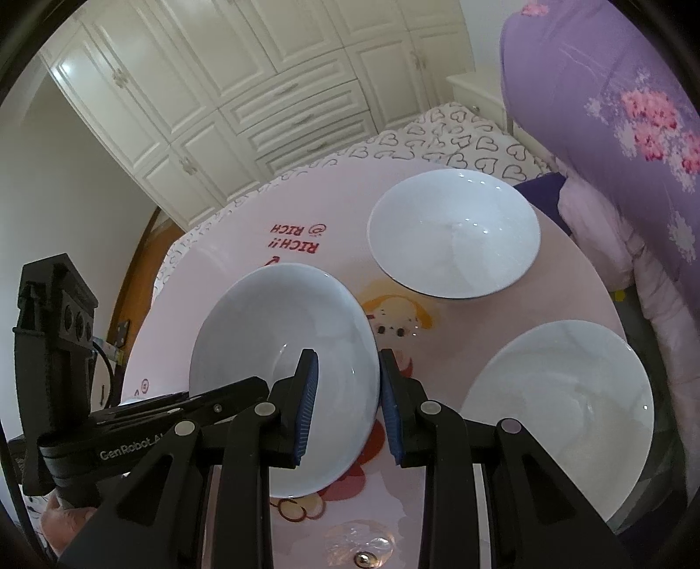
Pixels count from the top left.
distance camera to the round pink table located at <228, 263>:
32.0 cm
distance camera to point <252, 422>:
6.9 cm
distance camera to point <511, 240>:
15.6 cm
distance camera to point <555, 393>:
12.7 cm
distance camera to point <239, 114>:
128.0 cm
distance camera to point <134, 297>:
189.3 cm
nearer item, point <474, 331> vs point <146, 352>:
point <474, 331>
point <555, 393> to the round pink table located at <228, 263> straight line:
36.1 cm
